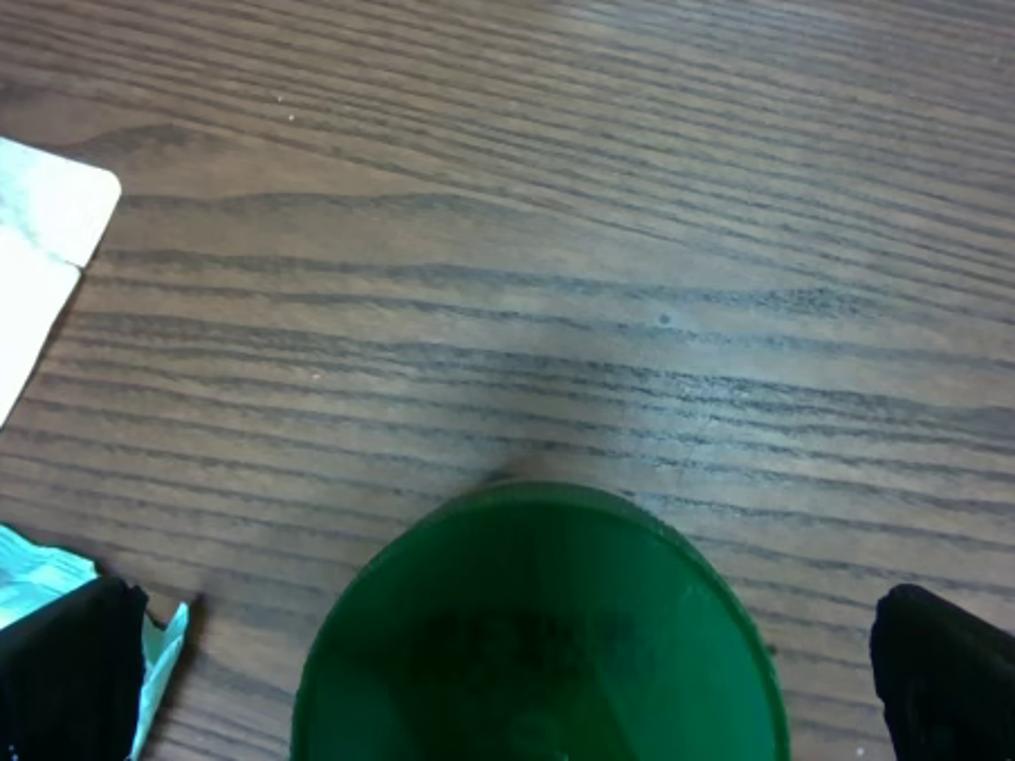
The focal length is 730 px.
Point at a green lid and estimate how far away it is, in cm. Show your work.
Location: (540, 634)
Edge pixels: (326, 621), (751, 621)
Apparent span = 751 - 326 = 425 px
Physical span ≈ 5.6 cm
Depth = focal length · physical span / apparent span = 730 · 5.6 / 425 = 9.6 cm
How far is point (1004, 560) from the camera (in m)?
0.173
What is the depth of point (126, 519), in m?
0.184
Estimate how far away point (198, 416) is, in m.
0.187
